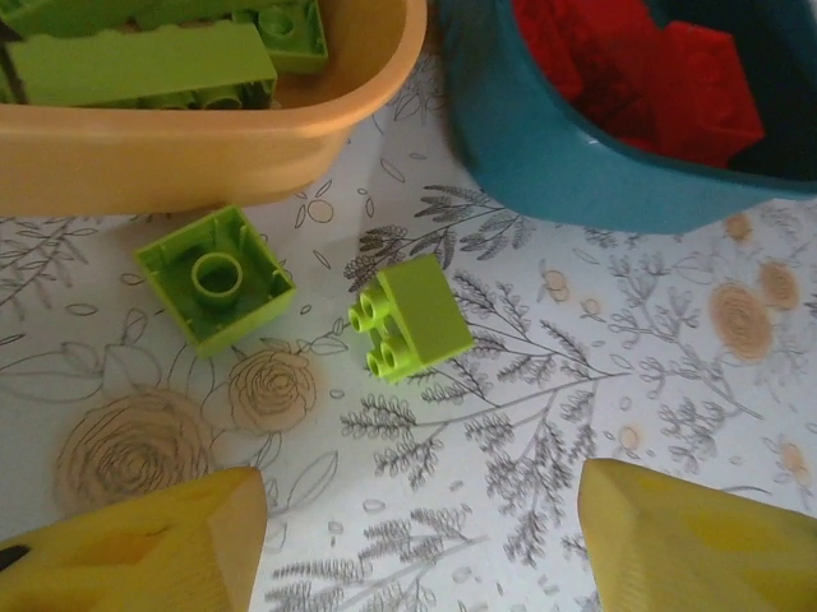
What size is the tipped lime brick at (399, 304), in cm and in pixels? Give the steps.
True size ≈ 3.2 cm
Endpoints: (383, 268), (428, 368)
Size in pixels = sqrt((428 - 383)^2 + (368 - 268)^2) = 110 px
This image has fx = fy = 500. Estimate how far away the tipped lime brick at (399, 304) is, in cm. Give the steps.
Depth = focal length * true size / size in pixels = 500 * 3.2 / 110 = 14.5 cm
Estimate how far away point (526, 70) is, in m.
0.142
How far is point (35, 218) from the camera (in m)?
0.145
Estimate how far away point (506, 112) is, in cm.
15.9
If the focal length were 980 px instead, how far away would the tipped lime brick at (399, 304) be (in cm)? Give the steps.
Depth = focal length * true size / size in pixels = 980 * 3.2 / 110 = 28.5 cm
